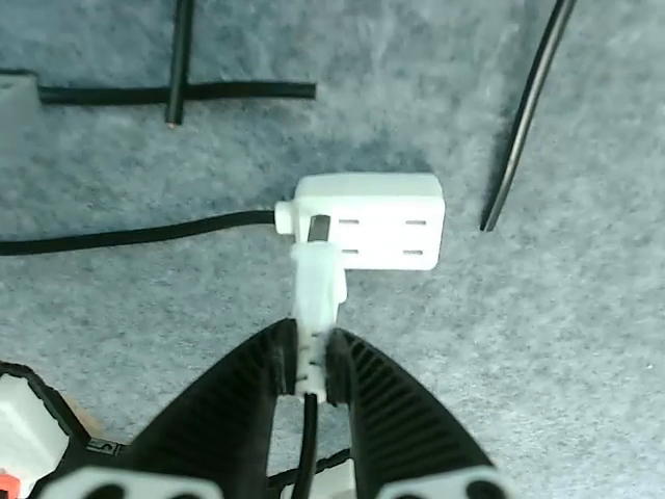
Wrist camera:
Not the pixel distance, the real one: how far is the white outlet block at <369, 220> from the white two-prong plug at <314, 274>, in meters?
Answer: 0.031 m.
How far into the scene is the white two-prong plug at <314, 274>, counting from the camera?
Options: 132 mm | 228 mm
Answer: 132 mm
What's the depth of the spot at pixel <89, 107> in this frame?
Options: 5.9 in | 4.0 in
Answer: 5.9 in
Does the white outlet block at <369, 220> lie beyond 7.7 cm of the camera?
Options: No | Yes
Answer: Yes
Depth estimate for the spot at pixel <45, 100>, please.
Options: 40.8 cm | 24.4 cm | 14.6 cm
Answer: 14.6 cm
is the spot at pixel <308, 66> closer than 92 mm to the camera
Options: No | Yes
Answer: No
